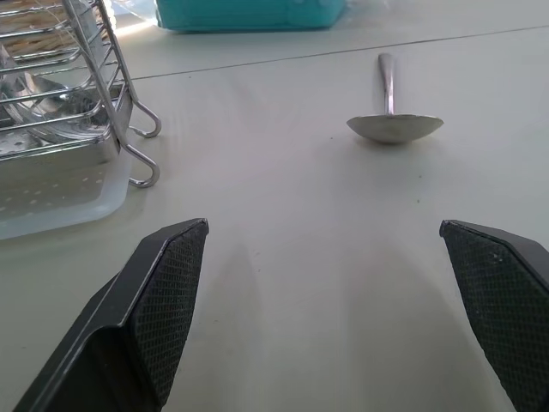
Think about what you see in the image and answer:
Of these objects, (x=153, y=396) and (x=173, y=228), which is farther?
(x=173, y=228)

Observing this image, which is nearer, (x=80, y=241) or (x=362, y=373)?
(x=362, y=373)

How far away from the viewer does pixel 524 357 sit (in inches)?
2.54

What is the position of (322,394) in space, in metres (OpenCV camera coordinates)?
(0.013, 0.050, 0.088)

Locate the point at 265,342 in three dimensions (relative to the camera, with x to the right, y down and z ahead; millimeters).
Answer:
(-2, 41, 101)

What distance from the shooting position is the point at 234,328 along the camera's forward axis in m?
0.104

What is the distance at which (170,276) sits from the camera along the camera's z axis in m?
0.073

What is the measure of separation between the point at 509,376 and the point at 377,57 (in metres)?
0.258

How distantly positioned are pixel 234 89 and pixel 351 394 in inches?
8.56

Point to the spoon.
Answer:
(393, 124)

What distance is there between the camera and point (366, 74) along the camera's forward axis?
247mm

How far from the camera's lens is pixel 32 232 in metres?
0.143

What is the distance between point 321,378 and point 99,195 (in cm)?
12.2

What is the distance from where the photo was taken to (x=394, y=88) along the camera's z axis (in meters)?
0.222

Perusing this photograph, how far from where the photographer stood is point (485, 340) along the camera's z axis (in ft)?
0.249

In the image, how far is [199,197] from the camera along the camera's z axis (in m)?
0.156

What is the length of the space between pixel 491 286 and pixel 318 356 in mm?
48

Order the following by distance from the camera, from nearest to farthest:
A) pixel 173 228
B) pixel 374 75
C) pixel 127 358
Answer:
1. pixel 127 358
2. pixel 173 228
3. pixel 374 75
